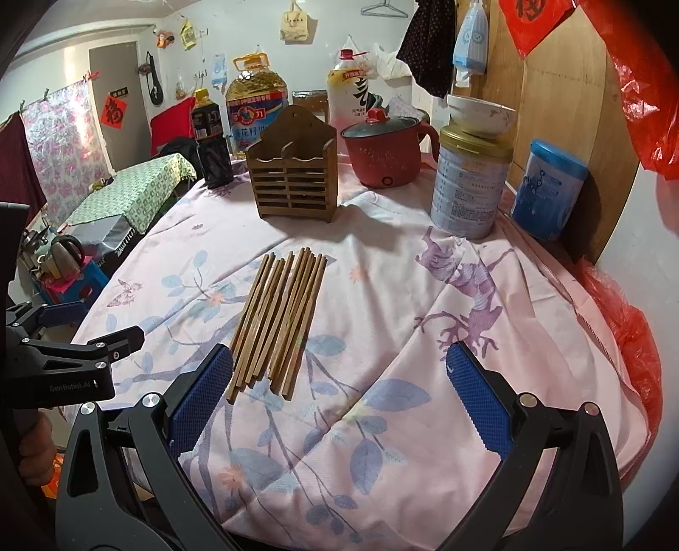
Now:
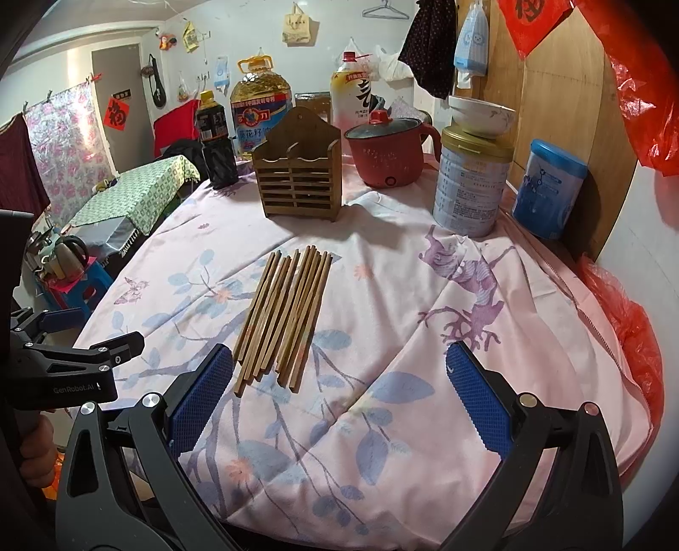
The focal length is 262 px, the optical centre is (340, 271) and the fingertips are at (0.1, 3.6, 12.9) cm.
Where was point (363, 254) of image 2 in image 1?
[359, 257]
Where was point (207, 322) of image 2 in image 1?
[200, 326]
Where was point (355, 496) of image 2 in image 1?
[349, 505]
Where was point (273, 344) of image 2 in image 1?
[266, 349]
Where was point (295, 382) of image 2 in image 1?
[288, 389]
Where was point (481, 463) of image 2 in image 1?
[478, 469]
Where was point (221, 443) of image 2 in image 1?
[214, 450]
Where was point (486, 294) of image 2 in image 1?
[485, 298]
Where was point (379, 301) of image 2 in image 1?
[374, 305]
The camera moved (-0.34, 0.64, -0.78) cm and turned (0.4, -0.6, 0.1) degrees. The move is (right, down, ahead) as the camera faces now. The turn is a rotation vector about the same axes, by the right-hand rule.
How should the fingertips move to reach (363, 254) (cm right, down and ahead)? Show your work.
Same point in image 1: (359, 257)
Lens distortion: small
Corrected for the turn = (359, 257) rotated by (-0.4, 0.6, -0.1) degrees = (362, 259)
Disparity in y = 259 - 254 = 5 px, too small to triangulate
Estimated depth ≈ 38.2 cm
Right of the camera = (x - centre x) * depth / focal length = (363 - 340) * 38.2 / 262 = 3.4 cm
Down from the camera = (y - centre y) * depth / focal length = (254 - 271) * 38.2 / 262 = -2.5 cm
From the fingertips = (right, down, depth) - fingertips = (3.4, -2.5, 38.2) - (0.1, 3.6, 12.9) = (3.3, -6.1, 25.3) cm
Between the fingers? no
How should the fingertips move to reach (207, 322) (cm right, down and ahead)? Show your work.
Same point in image 1: (200, 326)
Lens distortion: too large to triangulate
Estimated depth ≈ 30.4 cm
Right of the camera ≈ -17.3 cm
Down from the camera ≈ 6.7 cm
From the fingertips = (right, down, depth) - fingertips = (-17.3, 6.7, 30.4) - (0.1, 3.6, 12.9) = (-17.4, 3.1, 17.5) cm
Between the fingers? no
